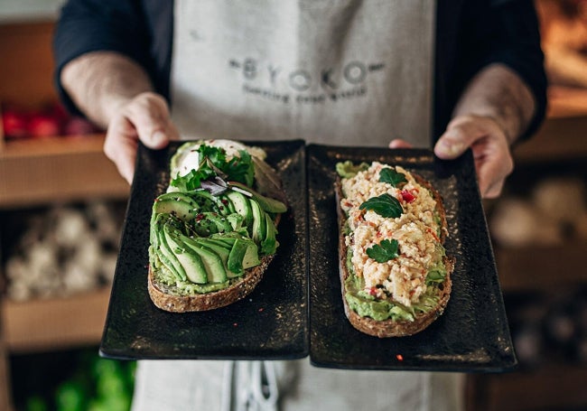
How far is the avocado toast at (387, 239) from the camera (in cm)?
62.8
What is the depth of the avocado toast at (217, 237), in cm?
63.8
